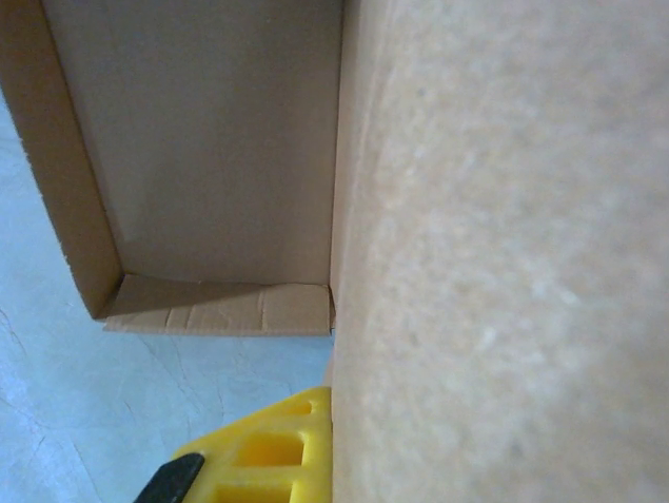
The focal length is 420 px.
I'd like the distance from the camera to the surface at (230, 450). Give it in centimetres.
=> 6.5 cm.
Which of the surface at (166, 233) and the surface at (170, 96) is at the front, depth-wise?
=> The surface at (170, 96).
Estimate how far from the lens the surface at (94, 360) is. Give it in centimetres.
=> 27.1 cm.
